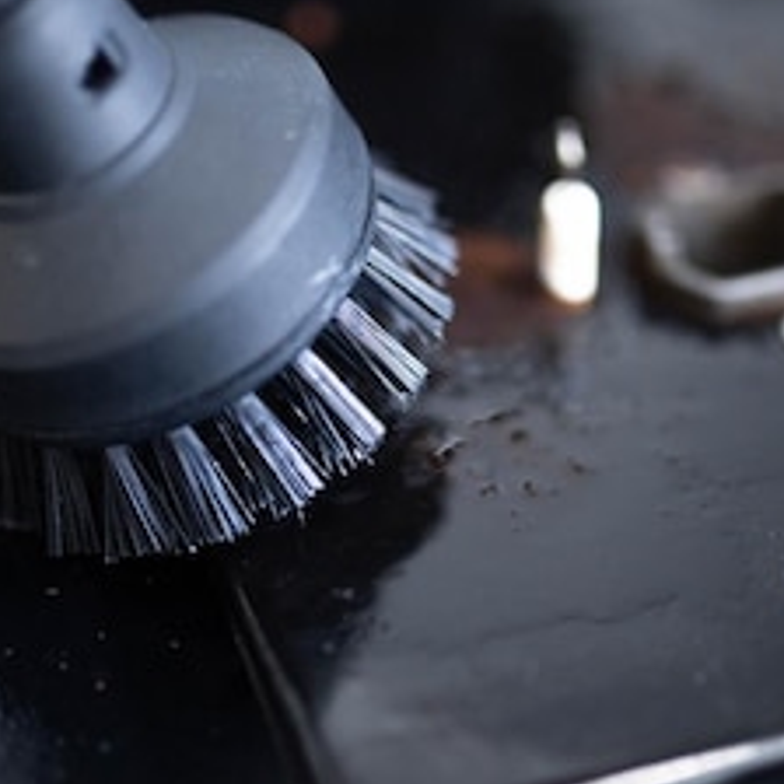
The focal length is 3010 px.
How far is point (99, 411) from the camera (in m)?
0.27
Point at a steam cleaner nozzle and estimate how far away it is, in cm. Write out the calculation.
Position in the image: (155, 267)
Edge pixels: (8, 8), (302, 505)
Size in the image = sqrt((302 - 8)**2 + (505 - 8)**2) = 577 px
Actual size ~ 5.2 cm
Depth = focal length * actual size / size in the image = 3010 * 5.2 / 577 = 27.1 cm
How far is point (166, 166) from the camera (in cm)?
27.0
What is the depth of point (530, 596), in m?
0.28
